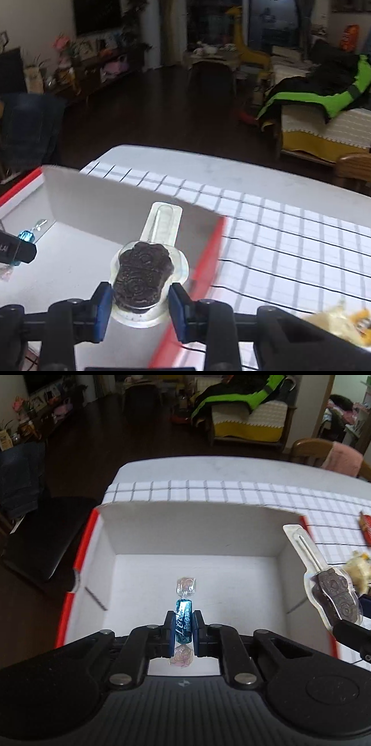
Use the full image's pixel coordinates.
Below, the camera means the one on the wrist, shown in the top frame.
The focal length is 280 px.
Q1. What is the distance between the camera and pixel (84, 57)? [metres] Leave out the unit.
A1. 3.10

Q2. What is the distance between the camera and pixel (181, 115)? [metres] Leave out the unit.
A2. 2.67

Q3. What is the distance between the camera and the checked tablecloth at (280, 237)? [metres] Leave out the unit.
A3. 0.43

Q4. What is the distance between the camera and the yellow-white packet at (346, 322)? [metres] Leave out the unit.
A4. 0.26

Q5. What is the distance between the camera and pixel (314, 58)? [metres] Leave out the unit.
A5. 3.34

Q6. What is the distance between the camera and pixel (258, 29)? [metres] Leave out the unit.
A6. 4.02

